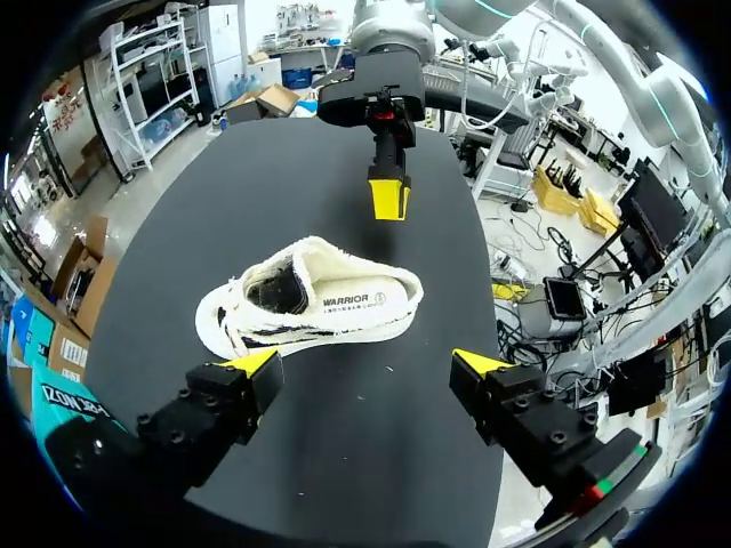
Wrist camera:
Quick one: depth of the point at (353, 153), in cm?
48.2
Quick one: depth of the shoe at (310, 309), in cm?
18.6
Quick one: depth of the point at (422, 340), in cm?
27.3
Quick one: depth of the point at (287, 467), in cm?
18.1
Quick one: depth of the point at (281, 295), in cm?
20.2
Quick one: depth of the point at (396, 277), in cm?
26.9
